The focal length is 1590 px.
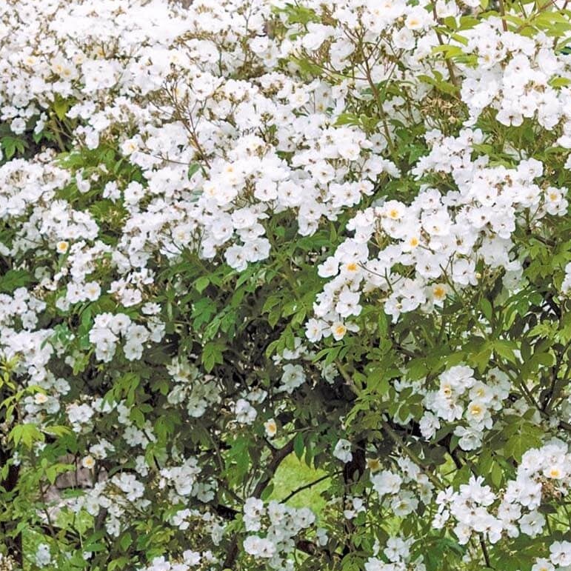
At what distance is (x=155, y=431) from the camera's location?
376 centimetres

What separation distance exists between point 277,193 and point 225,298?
0.39 metres

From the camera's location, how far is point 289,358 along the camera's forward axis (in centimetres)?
334

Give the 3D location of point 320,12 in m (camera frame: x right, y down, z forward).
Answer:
(0.07, -0.58, 3.36)

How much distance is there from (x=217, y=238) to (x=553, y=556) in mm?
931

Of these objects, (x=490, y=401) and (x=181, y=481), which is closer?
(x=490, y=401)

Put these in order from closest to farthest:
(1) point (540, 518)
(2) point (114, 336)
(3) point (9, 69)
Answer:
(1) point (540, 518) → (2) point (114, 336) → (3) point (9, 69)

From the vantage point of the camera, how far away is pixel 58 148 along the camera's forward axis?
448 cm

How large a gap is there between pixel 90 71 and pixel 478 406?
1.48 meters

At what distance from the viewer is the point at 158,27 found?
3.90m

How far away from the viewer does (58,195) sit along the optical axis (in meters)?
4.03

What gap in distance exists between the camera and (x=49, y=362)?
4.07 meters

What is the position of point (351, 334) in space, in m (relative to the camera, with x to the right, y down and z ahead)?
(0.14, 0.10, 3.30)

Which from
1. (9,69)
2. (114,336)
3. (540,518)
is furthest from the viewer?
(9,69)

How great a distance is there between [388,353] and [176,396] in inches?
30.5

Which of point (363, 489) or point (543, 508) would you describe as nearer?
point (543, 508)

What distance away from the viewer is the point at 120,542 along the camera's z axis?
3.90m

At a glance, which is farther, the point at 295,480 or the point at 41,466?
the point at 295,480

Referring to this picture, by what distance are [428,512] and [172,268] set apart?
0.78 metres

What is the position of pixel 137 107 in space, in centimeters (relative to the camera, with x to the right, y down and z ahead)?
(-35, -42, 379)

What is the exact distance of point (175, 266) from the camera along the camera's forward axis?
3.55 metres

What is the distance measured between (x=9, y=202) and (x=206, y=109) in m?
0.71

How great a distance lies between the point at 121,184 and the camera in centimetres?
379
